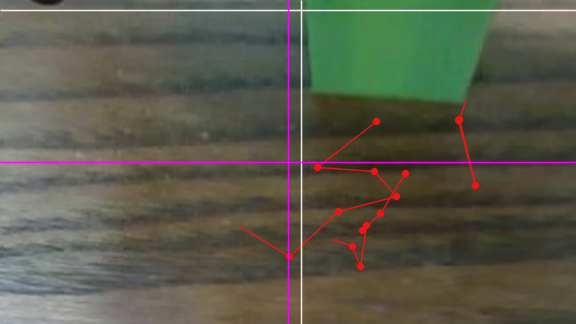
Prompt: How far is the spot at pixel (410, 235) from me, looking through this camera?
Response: 3.6 inches.

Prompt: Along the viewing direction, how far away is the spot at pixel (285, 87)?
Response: 4.1 inches.

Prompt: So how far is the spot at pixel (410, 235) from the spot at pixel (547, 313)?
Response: 0.9 inches.

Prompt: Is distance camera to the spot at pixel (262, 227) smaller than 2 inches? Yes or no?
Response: No.

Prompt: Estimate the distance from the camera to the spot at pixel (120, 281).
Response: 3.7 inches.

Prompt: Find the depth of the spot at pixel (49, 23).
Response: 4.5 inches.

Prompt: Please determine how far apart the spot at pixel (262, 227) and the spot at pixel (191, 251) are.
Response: 0.4 inches.

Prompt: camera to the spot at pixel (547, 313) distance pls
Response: 3.4 inches.

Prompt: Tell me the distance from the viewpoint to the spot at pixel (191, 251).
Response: 3.7 inches.

